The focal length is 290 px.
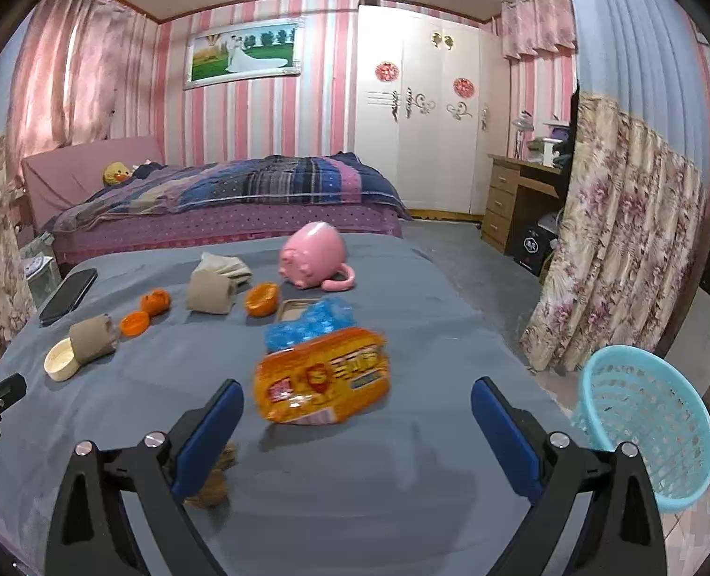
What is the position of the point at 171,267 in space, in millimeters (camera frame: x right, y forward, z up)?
(-281, 380, 33)

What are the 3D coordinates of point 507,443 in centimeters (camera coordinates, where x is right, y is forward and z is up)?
(4.8, 7.2, -4.9)

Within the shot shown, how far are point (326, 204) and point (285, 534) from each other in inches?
46.95

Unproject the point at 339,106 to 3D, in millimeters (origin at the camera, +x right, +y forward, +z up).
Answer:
(-161, 2668, 1953)

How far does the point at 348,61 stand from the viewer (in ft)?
7.89

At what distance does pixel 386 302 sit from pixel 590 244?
2.322ft

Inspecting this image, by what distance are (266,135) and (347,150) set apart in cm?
90.2

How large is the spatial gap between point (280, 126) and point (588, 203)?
296.7 centimetres

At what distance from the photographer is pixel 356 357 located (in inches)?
8.36

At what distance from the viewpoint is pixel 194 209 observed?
1.12m

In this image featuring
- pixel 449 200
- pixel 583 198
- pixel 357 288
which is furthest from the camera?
pixel 449 200

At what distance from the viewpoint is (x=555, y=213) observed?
1686 mm

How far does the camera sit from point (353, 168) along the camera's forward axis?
4.655 feet

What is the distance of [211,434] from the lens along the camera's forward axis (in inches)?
2.97

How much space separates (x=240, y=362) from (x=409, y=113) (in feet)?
8.74

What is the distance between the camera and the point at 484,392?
0.09 m

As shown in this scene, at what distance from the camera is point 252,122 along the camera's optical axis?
8.592 feet

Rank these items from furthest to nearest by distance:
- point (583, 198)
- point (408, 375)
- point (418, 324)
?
point (583, 198) → point (418, 324) → point (408, 375)

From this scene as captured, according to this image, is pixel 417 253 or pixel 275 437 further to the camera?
pixel 417 253

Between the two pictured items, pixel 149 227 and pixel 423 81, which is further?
pixel 423 81

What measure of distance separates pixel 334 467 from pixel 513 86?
3.37 meters

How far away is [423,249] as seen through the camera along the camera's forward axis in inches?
78.09

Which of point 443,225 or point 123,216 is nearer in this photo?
point 123,216
